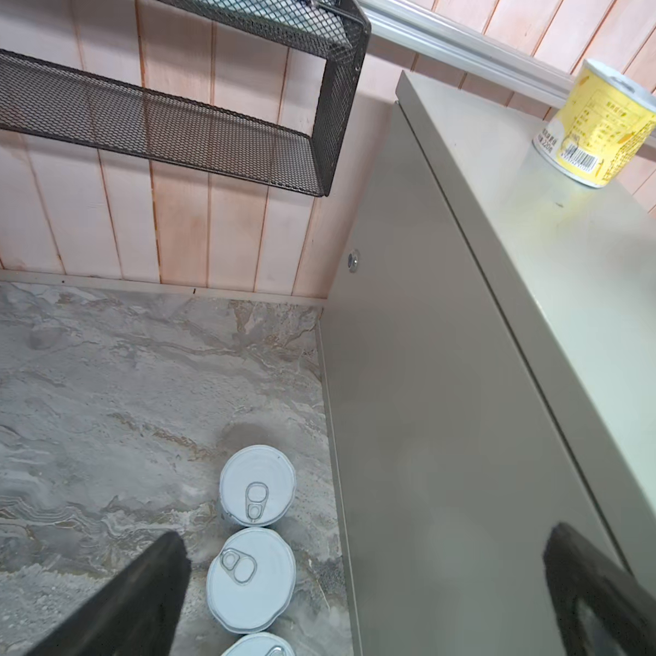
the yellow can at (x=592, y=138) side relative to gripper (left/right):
Right
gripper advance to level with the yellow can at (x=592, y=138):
26.0 centimeters
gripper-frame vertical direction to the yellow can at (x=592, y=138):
Up
